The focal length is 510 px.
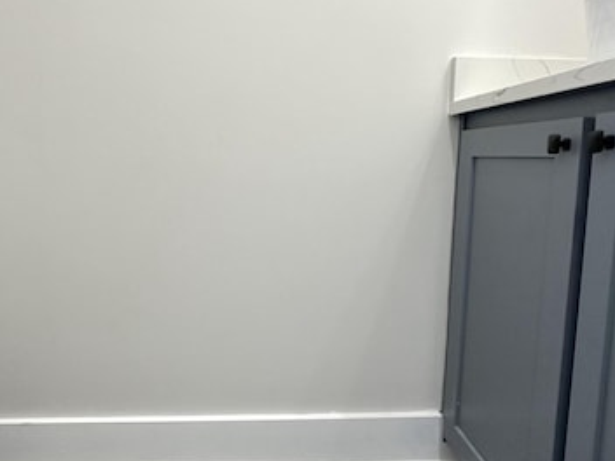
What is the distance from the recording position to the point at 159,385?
122cm

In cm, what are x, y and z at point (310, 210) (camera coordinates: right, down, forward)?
(0, -5, 120)

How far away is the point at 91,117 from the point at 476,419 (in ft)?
3.46

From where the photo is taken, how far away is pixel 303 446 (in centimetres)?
127

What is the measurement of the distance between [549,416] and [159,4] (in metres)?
1.09

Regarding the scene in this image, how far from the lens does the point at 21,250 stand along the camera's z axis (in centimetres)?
114

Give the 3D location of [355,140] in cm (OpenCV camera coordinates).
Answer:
(11, -21, 119)

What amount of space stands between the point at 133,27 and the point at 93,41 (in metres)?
0.09

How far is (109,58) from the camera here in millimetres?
1096

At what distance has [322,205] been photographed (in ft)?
3.95

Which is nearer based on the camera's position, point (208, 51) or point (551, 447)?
point (551, 447)

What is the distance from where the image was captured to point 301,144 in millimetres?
1179

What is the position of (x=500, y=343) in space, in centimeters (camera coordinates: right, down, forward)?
(36, 21, 100)

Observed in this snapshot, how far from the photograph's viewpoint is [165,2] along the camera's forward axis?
43.0 inches

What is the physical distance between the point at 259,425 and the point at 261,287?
0.34 m

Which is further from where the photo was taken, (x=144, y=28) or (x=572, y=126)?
(x=144, y=28)

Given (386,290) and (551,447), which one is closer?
(551,447)

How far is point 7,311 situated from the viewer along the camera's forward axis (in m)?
1.16

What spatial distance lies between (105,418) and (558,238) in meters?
1.05

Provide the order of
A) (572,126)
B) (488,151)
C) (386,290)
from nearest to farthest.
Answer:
1. (572,126)
2. (488,151)
3. (386,290)

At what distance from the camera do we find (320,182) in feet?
3.93

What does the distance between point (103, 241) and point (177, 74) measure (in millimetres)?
419

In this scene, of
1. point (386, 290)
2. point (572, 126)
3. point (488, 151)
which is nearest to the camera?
point (572, 126)
